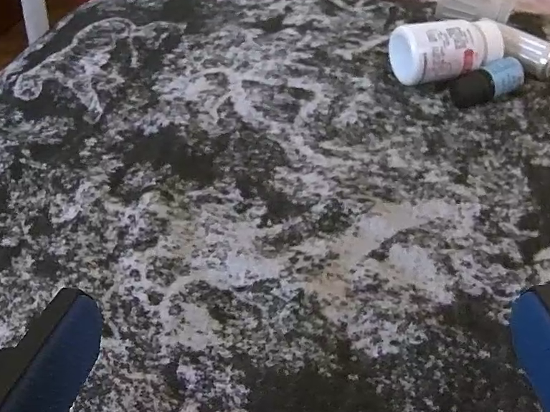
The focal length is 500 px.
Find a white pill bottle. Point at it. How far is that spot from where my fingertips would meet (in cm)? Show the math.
Where the fingertips would meet: at (303, 265), depth ≈ 13.1 cm
White pill bottle: at (435, 51), depth ≈ 33.2 cm
Ahead = object depth - fingertip depth = 33.2 - 13.1 = 20.1 cm
Right of the fingertips ≈ 9.0 cm
Down from the fingertips ≈ -9.2 cm
Total distance = √(ahead² + right² + down²) = √(20.1² + 9.0² + (-9.2)²) = 23.9 cm
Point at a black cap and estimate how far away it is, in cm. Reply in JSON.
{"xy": [471, 90], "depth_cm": 32.3}
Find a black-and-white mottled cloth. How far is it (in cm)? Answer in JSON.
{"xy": [303, 248], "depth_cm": 24.3}
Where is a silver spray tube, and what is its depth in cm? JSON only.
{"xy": [538, 54], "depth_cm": 33.5}
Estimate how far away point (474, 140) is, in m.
0.30
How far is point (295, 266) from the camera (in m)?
0.23
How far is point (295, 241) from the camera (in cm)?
24.7
